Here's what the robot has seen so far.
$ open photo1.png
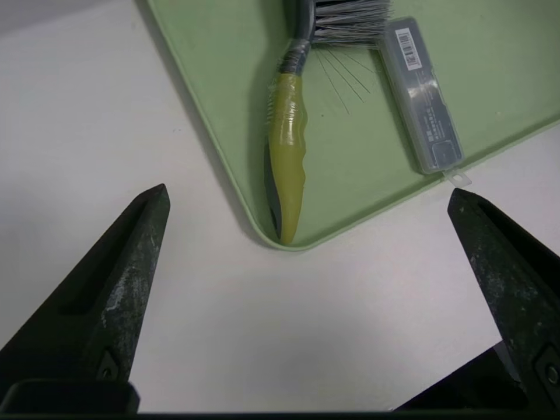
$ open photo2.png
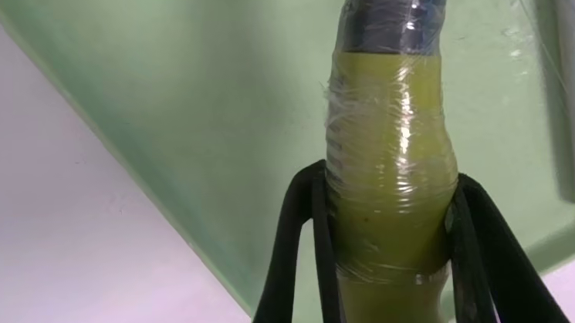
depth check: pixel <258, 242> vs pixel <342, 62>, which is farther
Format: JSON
{"answer": "pixel <258, 242>"}
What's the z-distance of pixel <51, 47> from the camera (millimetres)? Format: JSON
{"answer_mm": 191}
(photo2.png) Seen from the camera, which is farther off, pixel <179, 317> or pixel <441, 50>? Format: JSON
{"answer": "pixel <179, 317>"}
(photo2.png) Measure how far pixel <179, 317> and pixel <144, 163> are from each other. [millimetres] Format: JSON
{"answer_mm": 74}
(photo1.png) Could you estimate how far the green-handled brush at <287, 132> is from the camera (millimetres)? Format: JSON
{"answer_mm": 258}
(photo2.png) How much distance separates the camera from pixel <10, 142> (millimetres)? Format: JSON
{"answer_mm": 204}
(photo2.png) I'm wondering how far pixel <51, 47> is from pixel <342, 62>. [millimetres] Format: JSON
{"answer_mm": 115}
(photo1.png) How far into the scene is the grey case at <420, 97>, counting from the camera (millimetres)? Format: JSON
{"answer_mm": 296}
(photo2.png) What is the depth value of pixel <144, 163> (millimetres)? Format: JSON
{"answer_mm": 201}
